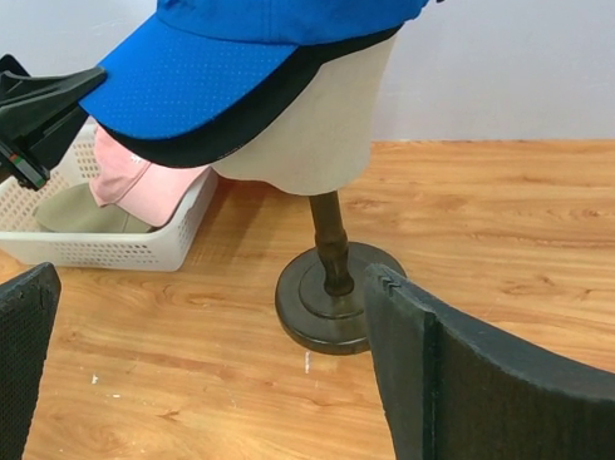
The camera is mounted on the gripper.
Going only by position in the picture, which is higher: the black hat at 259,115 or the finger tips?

The black hat at 259,115

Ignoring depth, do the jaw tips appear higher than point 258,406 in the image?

Yes

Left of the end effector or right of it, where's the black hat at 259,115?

Right

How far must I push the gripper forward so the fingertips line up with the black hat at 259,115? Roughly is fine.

Approx. 8 in

